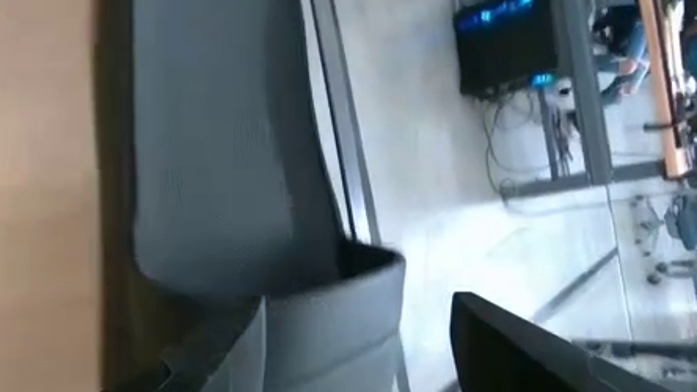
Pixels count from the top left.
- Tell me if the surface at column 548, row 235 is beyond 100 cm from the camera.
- yes
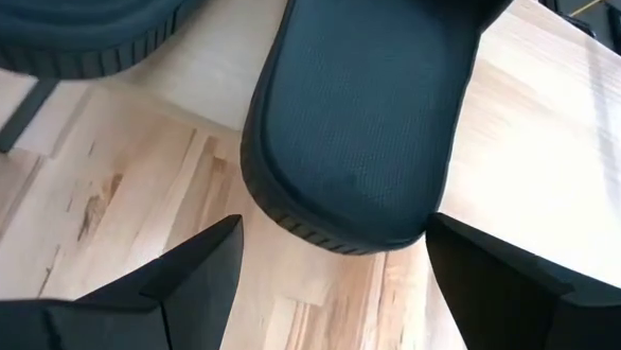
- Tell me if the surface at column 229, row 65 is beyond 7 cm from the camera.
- yes
